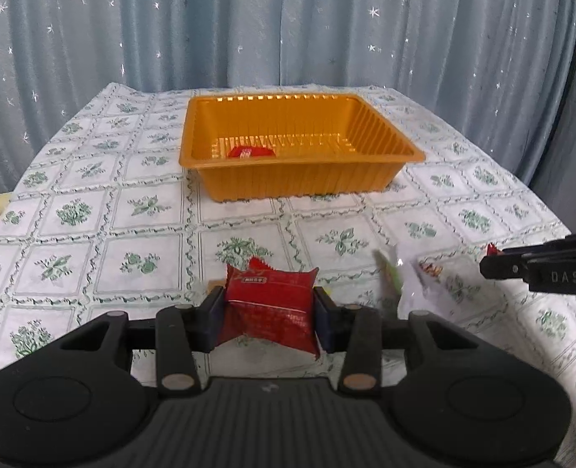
distant one of the orange plastic tray located at [302, 181], point [512, 154] = Point [512, 154]
real distance point [138, 105] to the blue curtain located at [278, 17] = 38.5 cm
true distance the red snack packet located at [269, 307] to the orange plastic tray located at [302, 181] = 22.3 cm
the red snack packet located at [269, 307] depth from viewpoint = 13.4 cm
more remote of point [136, 118] and the blue curtain located at [278, 17] = The blue curtain located at [278, 17]
point [185, 219] vs point [93, 299] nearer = Point [93, 299]
